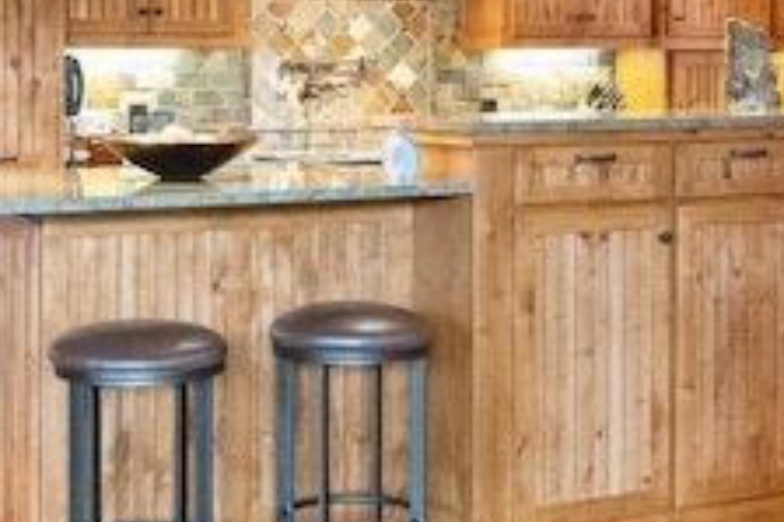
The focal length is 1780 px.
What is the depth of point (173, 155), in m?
4.55
